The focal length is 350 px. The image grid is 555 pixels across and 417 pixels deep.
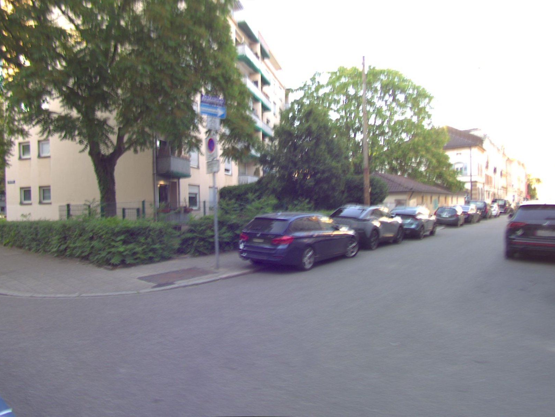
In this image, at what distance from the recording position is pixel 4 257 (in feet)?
35.3

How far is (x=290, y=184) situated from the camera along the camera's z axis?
1979cm

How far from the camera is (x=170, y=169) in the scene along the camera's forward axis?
18.3 m

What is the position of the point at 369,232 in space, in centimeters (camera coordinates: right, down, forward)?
(328, 84, 1269)

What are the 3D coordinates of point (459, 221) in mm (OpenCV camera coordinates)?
(12779, 860, 25451)

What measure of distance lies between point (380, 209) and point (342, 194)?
302 inches

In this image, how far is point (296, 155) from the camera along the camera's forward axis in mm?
18110

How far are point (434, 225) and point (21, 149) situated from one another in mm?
24964

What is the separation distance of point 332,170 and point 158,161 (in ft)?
30.8

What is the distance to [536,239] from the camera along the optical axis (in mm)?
9461

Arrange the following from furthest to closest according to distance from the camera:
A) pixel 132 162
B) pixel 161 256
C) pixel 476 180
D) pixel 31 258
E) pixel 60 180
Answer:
pixel 476 180
pixel 60 180
pixel 132 162
pixel 31 258
pixel 161 256

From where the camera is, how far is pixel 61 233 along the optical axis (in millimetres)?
10604

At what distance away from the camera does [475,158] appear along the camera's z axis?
52057 millimetres

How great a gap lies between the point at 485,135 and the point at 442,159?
26.1 m

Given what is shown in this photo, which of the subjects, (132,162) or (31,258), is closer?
(31,258)

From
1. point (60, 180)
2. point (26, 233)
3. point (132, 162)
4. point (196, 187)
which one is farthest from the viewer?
point (196, 187)

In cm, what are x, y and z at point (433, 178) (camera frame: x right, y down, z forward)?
(1613, -299, 3717)

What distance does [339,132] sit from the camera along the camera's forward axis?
19.6m

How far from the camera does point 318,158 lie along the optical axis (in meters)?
18.1

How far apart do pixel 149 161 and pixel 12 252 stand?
311 inches

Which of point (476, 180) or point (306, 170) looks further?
point (476, 180)

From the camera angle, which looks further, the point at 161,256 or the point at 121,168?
the point at 121,168

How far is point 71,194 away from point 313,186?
14.1 m
